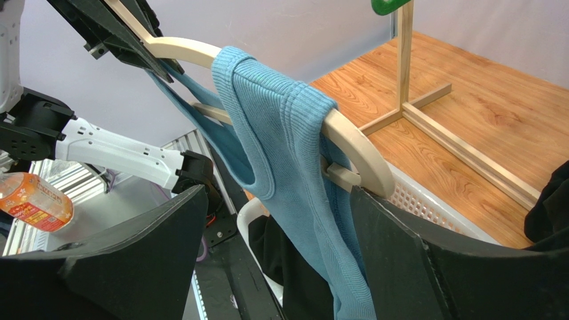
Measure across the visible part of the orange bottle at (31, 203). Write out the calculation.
Physical size ≈ 10.2 cm
Opposite edges: (23, 220), (43, 180)
Size in the image = √((43 − 23)² + (220 − 180)²) = 45 px
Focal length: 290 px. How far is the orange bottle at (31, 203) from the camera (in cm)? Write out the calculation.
Depth = focal length × physical size ÷ size in the image = 290 × 10.2 ÷ 45 = 65.7 cm
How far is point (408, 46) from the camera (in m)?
0.552
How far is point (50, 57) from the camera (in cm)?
61.7
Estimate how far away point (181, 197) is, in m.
0.124
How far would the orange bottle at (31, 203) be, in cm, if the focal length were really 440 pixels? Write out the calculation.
Depth = focal length × physical size ÷ size in the image = 440 × 10.2 ÷ 45 = 99.7 cm
